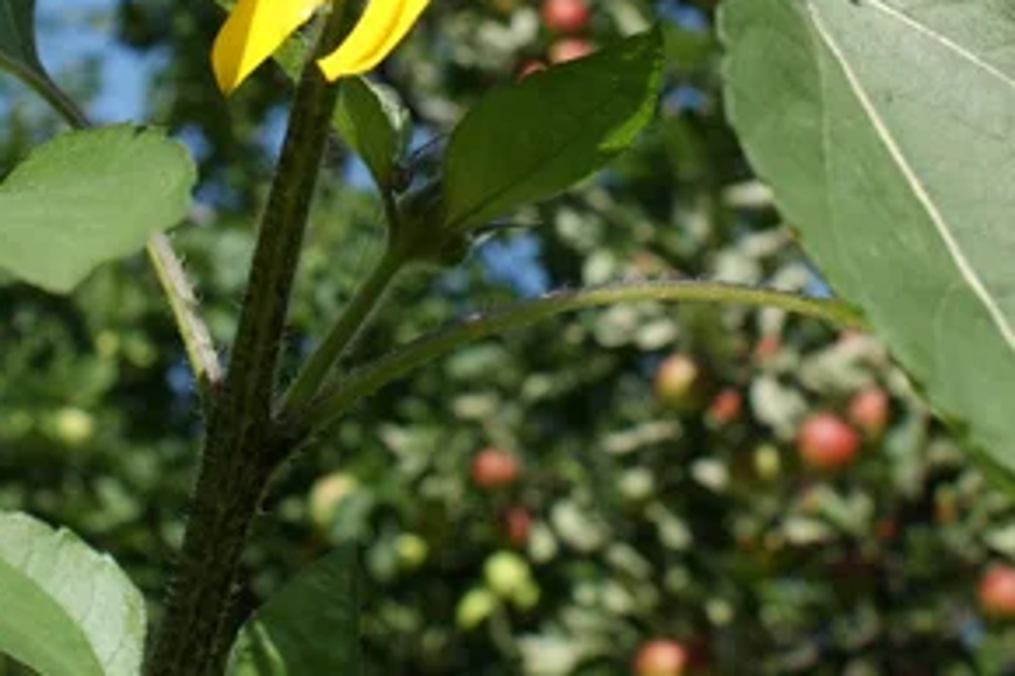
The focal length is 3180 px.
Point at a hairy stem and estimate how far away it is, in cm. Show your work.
Location: (344, 330)
Edges: (288, 418), (400, 246)
Apparent size = √((400 − 288)² + (418 − 246)²) = 205 px
Physical size ≈ 3.6 cm
Distance = focal length × physical size ÷ apparent size = 3180 × 3.6 ÷ 205 = 55.8 cm
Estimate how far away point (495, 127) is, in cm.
53.9
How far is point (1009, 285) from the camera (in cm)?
45.1
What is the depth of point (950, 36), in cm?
51.3
